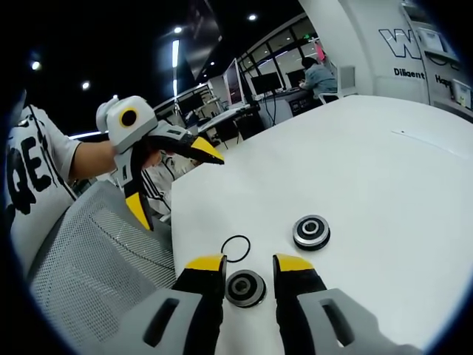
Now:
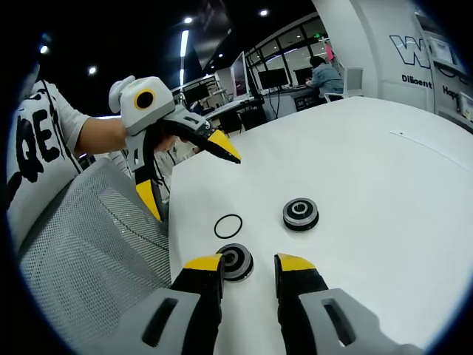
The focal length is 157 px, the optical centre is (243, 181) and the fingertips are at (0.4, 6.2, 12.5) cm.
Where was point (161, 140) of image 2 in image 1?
[148, 155]
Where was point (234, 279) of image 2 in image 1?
[248, 306]
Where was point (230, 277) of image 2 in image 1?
[244, 305]
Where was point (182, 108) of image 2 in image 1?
[165, 123]
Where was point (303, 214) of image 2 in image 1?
[314, 233]
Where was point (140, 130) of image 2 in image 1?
[127, 148]
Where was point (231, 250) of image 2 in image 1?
[242, 277]
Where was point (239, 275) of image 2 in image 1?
[252, 302]
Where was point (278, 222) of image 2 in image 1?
[287, 240]
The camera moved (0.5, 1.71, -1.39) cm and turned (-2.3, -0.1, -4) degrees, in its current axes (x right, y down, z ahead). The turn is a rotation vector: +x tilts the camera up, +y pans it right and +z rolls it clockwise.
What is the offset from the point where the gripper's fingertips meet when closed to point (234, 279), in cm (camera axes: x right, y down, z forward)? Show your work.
Match in image 1: (248, 306)
Lens distortion: too large to triangulate
Depth ≈ 13.5 cm
Right of the camera ≈ -0.9 cm
Down from the camera ≈ 9.8 cm
Offset = (right, down, depth) - fingertips = (-0.9, 9.8, 13.5) - (0.4, 6.2, 12.5) = (-1.3, 3.6, 1.0) cm
Between the fingers? no
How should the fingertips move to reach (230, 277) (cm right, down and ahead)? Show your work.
Match in image 1: (244, 305)
Lens distortion: too large to triangulate
Depth ≈ 13.2 cm
Right of the camera ≈ -1.3 cm
Down from the camera ≈ 9.3 cm
Offset = (right, down, depth) - fingertips = (-1.3, 9.3, 13.2) - (0.4, 6.2, 12.5) = (-1.7, 3.1, 0.7) cm
Between the fingers? no
